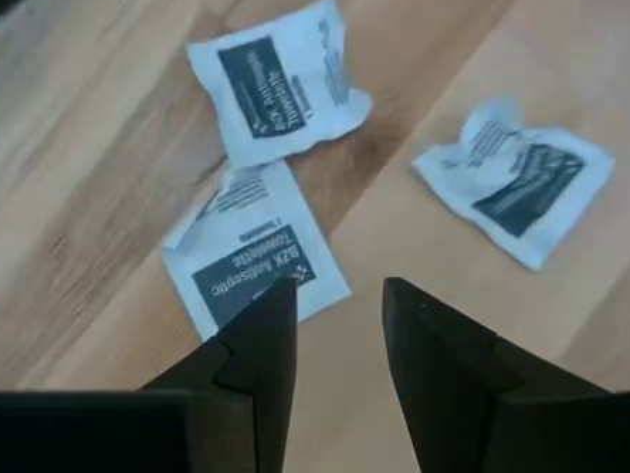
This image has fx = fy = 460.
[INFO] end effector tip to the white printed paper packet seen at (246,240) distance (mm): 51
